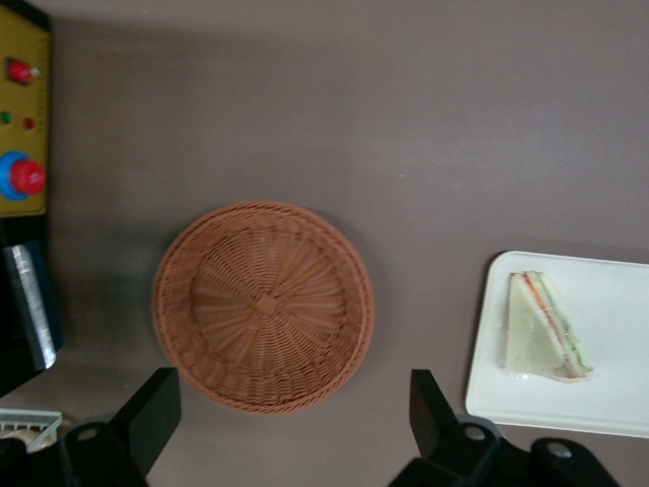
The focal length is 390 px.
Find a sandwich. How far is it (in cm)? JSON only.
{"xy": [543, 327], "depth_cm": 53.4}
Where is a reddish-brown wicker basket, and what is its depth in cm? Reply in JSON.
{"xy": [265, 305], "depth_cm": 55.1}
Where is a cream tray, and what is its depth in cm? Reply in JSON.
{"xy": [608, 305], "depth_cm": 56.4}
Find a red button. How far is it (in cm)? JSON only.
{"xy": [25, 172], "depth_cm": 45.8}
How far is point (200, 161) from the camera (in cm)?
53.6
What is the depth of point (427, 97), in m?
0.52
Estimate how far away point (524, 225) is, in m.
0.55
